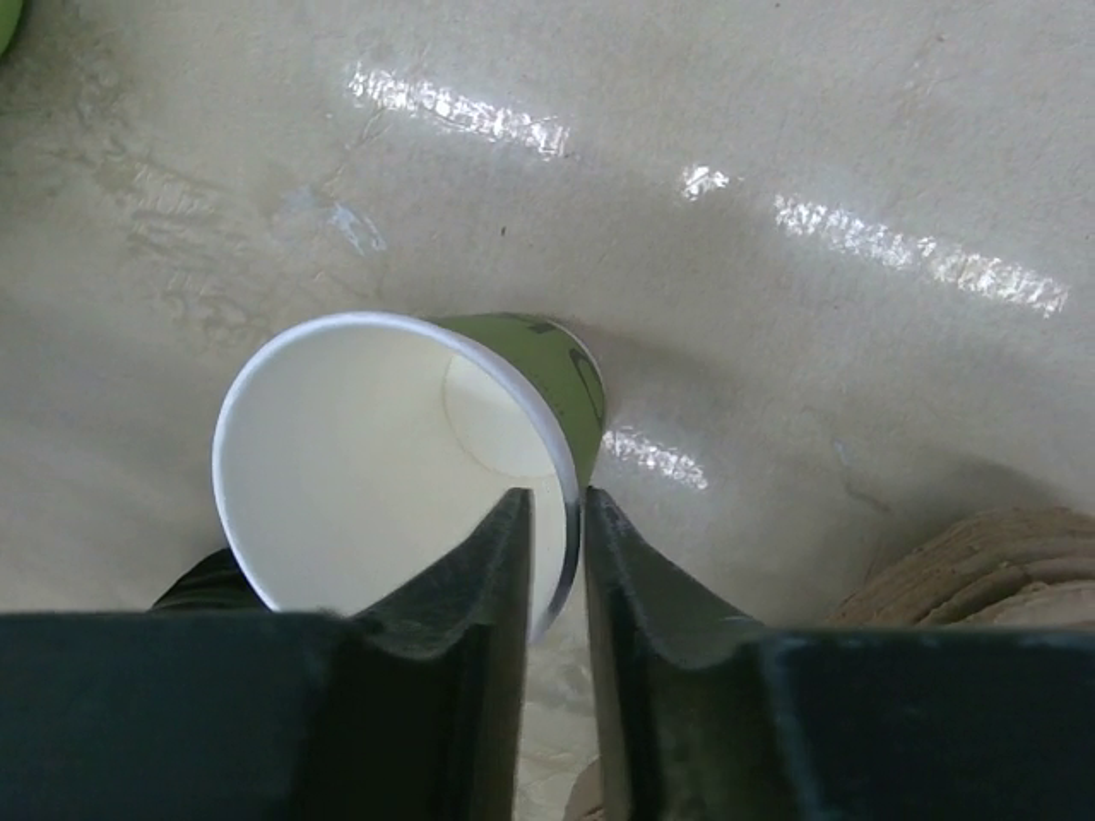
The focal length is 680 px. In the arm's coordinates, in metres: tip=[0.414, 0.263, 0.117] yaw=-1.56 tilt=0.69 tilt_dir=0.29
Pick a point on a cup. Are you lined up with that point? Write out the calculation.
Cup: pixel (373, 431)
Going straight down, the gripper lands at: (616, 417)
Error right in the image ~ -0.065 m
Error up in the image ~ 0.003 m
Image right, in the arm's axes = (cos(yaw), sin(yaw)) = (cos(-1.56), sin(-1.56)) = (0.011, -1.000)
Image up, in the arm's axes = (-sin(yaw), cos(yaw)) = (1.000, 0.011)
Move = error right * image right + error up * image up = -0.065 * (0.011, -1.000) + 0.003 * (1.000, 0.011) = (0.002, 0.065) m
New position = tip + move = (0.414, 0.263) + (0.002, 0.065) = (0.416, 0.328) m
Distance to move = sqrt(0.002**2 + 0.065**2) = 0.065 m
Lined up (within 0.02 m)? 0.065 >= 0.02, so no
